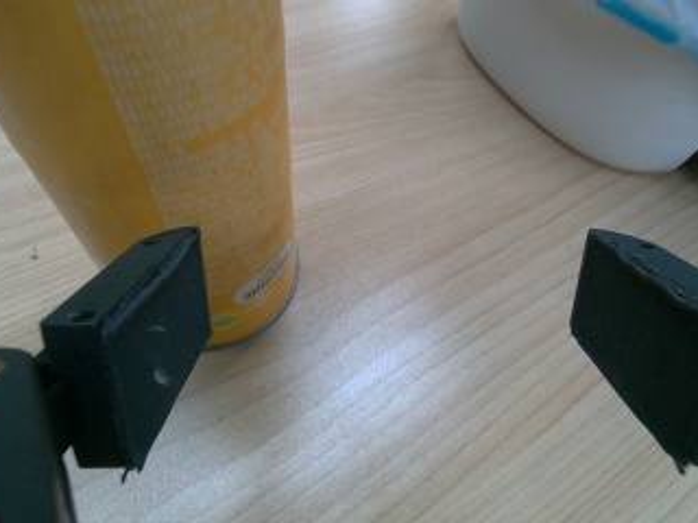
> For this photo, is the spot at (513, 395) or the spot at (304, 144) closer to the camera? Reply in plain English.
That's the spot at (513, 395).
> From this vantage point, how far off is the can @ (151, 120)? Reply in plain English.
3.8 in.
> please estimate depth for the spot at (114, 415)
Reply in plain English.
That's 2.7 in.
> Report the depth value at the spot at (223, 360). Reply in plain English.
6.7 in from the camera.
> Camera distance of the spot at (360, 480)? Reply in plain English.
Maybe 5.9 in.
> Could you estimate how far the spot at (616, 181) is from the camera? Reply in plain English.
9.1 in or so.
